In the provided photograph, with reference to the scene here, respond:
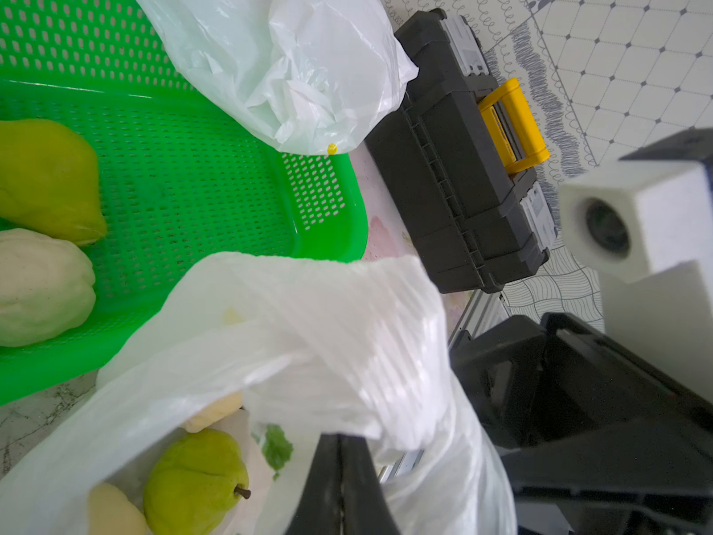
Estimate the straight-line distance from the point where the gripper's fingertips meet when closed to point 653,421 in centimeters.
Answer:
9.8

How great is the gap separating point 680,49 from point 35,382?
2.507ft

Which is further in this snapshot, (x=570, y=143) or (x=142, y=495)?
(x=570, y=143)

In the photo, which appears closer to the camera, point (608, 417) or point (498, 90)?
point (608, 417)

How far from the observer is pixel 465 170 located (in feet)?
1.493

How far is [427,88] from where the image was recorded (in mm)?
439

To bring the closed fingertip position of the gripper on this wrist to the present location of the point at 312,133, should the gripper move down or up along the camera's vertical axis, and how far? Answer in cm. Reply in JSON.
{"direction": "up", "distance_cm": 17.4}

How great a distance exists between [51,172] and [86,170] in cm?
2.2

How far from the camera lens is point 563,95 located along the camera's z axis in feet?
1.736

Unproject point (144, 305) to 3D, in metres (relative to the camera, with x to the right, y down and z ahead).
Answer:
(-0.188, 0.031, 0.258)

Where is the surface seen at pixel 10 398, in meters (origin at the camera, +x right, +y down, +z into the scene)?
(-0.171, 0.061, 0.141)

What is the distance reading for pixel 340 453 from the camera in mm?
77

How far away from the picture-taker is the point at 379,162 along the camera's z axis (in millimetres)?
537

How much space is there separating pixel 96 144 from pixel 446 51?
0.437 m

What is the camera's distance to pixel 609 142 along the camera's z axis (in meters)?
0.527

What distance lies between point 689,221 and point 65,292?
0.968 feet

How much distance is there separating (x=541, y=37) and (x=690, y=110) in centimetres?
23.7

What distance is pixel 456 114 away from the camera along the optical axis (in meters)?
0.432

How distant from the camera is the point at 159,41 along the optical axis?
0.262 meters

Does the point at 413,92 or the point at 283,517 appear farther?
the point at 413,92

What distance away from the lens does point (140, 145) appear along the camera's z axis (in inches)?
11.23

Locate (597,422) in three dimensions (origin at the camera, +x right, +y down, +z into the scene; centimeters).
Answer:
(9.5, 5.7, 12.5)

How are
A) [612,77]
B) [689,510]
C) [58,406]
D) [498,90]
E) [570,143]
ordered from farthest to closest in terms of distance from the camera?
1. [570,143]
2. [612,77]
3. [498,90]
4. [58,406]
5. [689,510]

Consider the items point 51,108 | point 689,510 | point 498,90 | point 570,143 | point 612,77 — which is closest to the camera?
point 689,510

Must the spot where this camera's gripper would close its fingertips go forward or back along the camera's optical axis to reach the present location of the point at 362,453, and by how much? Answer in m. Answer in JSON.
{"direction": "back", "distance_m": 0.019}

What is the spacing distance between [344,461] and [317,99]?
0.306 metres

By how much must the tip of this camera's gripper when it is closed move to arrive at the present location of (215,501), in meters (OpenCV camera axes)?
(-0.096, 0.108, 0.116)
